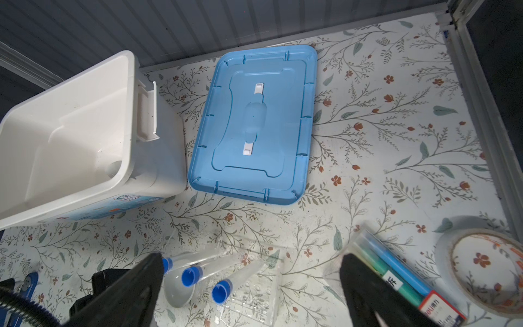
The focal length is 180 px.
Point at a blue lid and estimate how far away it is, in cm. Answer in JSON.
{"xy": [260, 124], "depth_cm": 39.3}
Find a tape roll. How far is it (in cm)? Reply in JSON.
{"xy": [467, 256], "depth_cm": 24.8}
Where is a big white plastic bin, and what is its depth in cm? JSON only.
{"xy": [93, 152], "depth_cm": 50.6}
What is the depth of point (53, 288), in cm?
42.2
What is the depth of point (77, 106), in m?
0.389
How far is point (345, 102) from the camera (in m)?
0.360
